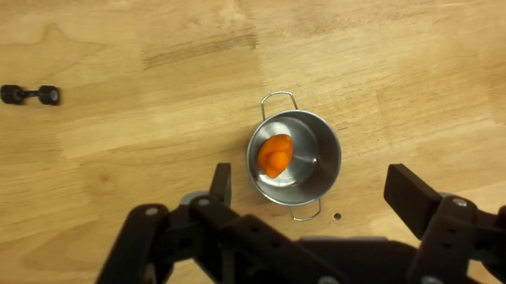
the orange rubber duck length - 0.048 metres
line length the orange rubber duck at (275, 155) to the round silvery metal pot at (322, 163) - 0.066 metres
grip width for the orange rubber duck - 0.034 metres
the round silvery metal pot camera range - 0.331 metres
